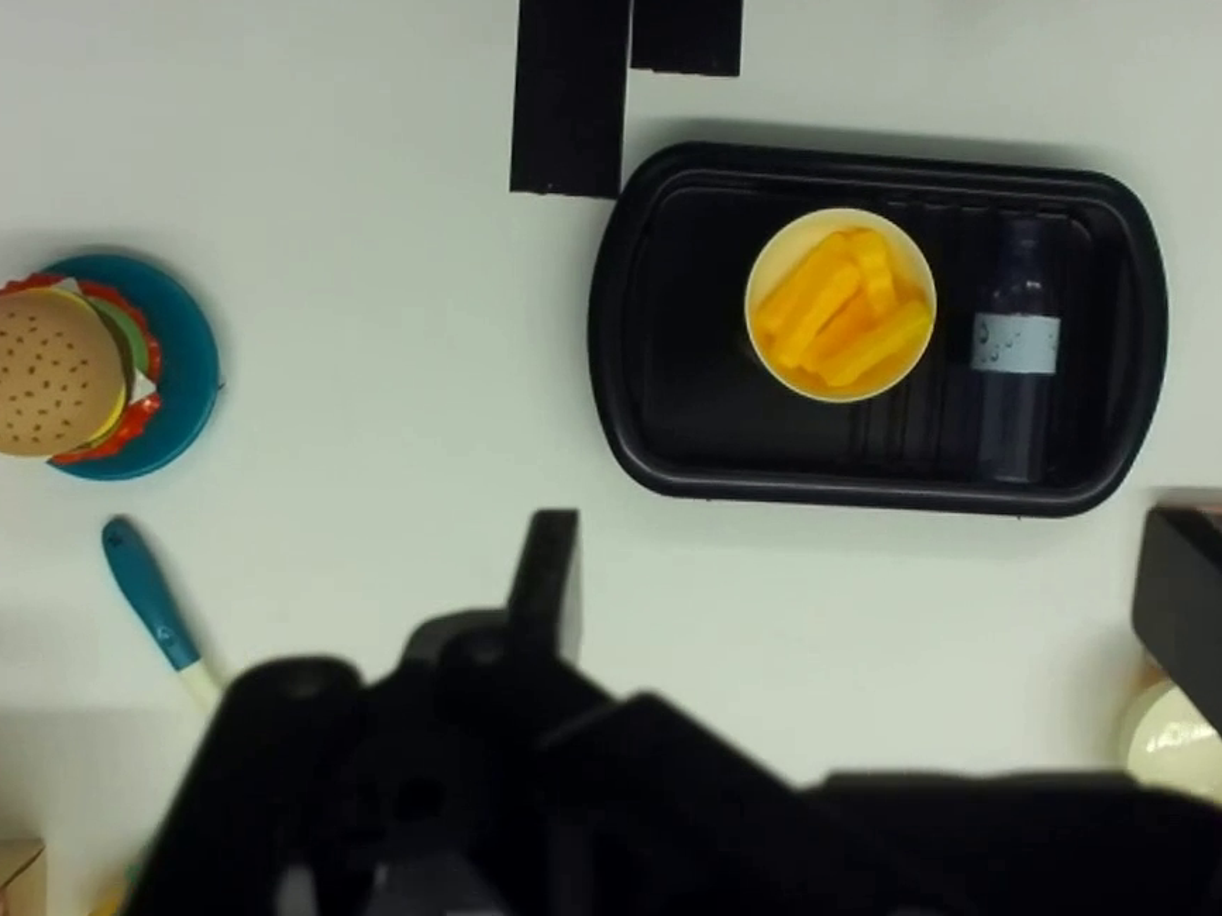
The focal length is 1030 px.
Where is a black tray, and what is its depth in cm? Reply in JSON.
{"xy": [651, 464], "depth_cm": 45.6}
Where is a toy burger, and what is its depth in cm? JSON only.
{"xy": [37, 374], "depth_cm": 40.5}
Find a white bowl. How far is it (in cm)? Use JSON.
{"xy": [904, 254], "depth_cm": 44.6}
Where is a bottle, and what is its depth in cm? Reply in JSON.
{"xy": [1016, 395], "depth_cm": 47.7}
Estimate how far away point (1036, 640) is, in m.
0.497
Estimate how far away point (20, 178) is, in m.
0.456
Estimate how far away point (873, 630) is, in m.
0.493
